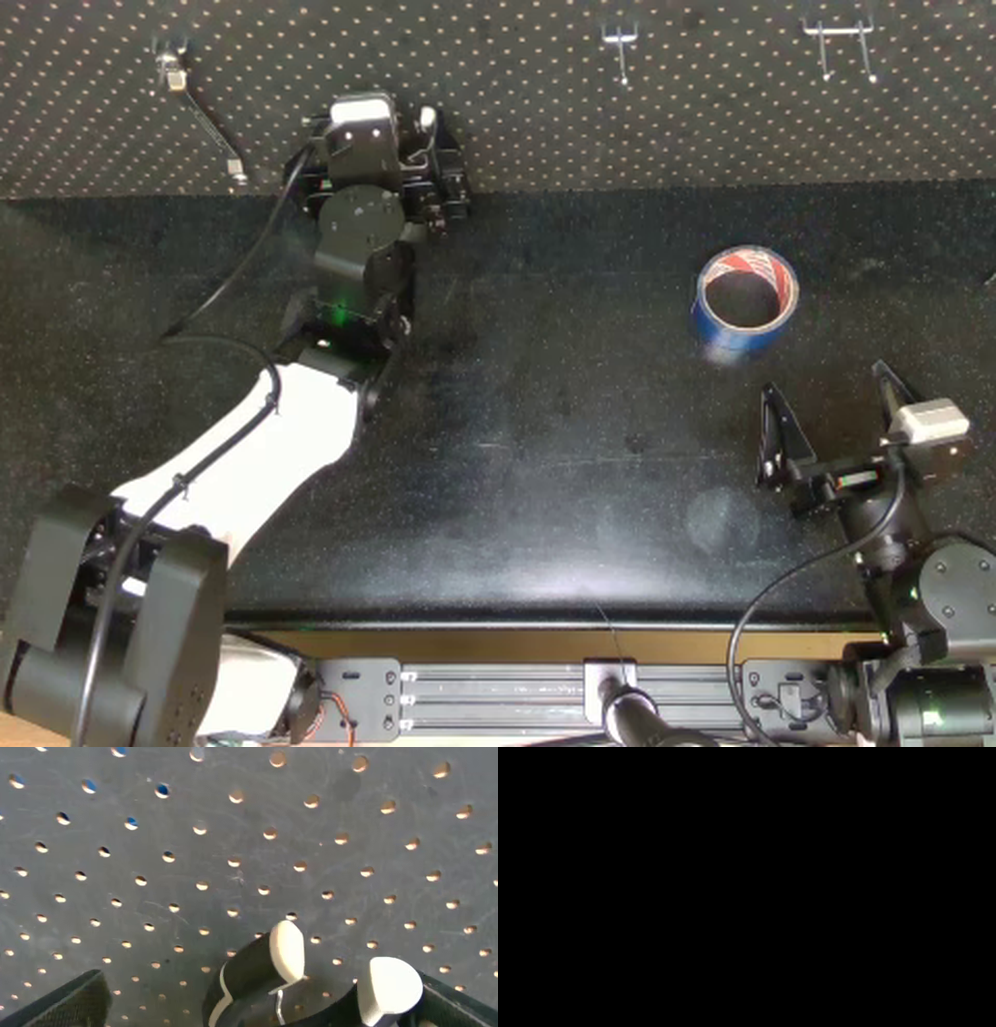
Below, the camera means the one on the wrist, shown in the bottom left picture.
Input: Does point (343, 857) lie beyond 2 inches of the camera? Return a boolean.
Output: True
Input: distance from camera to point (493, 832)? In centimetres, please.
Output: Approx. 10.3 centimetres
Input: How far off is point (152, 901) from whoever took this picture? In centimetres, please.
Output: Approx. 12.7 centimetres
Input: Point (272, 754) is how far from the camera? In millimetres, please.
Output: Approx. 91 millimetres
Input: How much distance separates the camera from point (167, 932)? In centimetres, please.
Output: Approx. 13.7 centimetres
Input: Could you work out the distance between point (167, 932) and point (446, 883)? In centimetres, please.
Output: Approx. 11.9 centimetres
